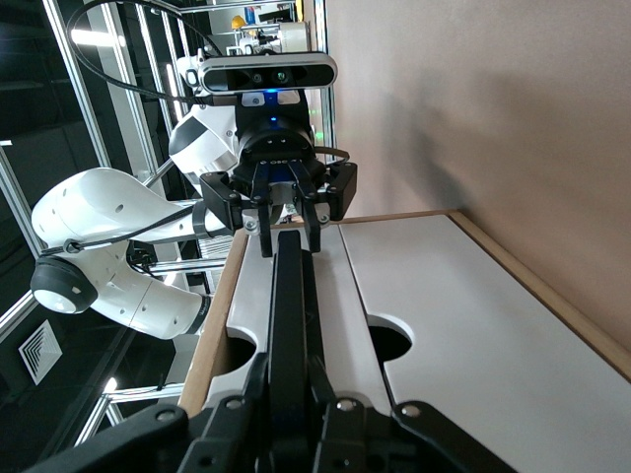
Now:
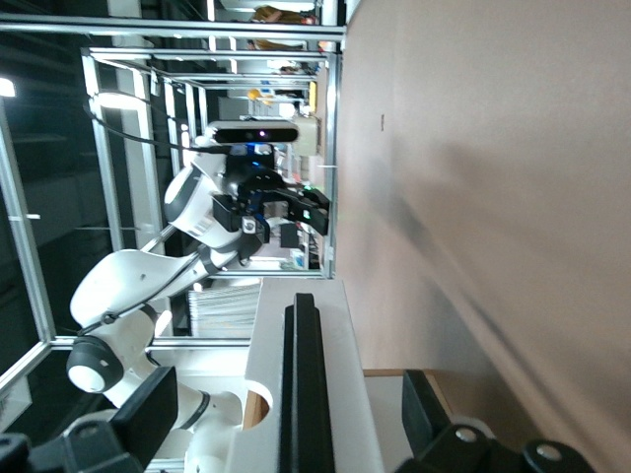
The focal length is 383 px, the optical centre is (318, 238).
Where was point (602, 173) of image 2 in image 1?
out of view
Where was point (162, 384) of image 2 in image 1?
on the gripper
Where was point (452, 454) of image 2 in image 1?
on the gripper
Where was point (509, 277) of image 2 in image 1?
out of view
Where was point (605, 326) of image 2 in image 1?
out of view
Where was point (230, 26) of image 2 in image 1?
out of view
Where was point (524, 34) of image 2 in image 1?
out of view
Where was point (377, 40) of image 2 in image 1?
out of view
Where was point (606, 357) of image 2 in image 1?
out of view
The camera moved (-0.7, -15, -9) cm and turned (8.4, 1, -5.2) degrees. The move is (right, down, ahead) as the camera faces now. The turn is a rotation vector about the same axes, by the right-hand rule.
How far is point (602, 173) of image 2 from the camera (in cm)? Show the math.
In image 1: out of view, so can't triangulate
Depth by eye: about 18.8 cm
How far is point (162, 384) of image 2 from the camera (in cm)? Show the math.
In image 1: it moves with the camera, so can't triangulate
Depth by eye: about 13.6 cm
